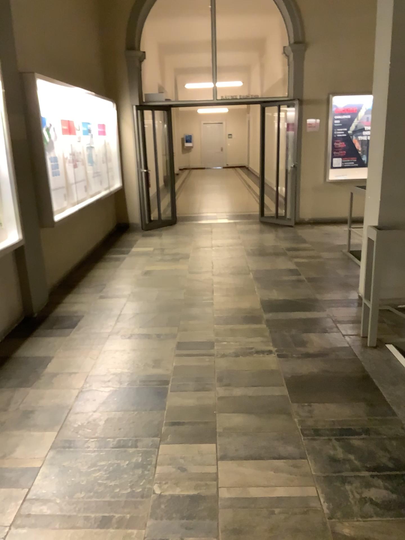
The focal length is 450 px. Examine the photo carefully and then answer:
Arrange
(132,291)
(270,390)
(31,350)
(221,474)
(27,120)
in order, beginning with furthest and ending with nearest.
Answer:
(132,291) > (27,120) > (31,350) > (270,390) > (221,474)

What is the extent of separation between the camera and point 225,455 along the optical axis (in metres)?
2.32

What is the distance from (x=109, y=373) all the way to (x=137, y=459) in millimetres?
956

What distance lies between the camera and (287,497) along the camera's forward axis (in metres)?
2.04

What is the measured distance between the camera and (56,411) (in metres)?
2.74

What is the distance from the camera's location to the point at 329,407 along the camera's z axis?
8.86 feet

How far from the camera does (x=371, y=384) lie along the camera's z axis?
293 cm

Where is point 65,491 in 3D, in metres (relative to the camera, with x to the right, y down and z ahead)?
(-0.64, 1.06, 2.11)

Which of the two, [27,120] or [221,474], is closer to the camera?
[221,474]

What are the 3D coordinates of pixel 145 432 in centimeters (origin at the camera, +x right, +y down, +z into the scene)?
(-31, 94, 252)

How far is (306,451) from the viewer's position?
91.8 inches

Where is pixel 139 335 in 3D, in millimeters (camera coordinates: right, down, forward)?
(-521, 595, 3783)

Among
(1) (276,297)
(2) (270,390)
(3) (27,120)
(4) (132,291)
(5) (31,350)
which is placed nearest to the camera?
(2) (270,390)

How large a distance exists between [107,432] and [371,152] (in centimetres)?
325

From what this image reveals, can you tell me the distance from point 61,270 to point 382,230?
10.8ft

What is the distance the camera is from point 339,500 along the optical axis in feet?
6.63

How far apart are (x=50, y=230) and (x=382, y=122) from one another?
10.8ft

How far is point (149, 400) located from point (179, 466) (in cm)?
63

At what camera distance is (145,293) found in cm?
478

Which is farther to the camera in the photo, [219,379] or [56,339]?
[56,339]

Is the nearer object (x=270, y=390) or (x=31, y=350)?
(x=270, y=390)

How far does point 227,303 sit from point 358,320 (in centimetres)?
126

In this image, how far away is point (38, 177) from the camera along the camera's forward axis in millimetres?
4262
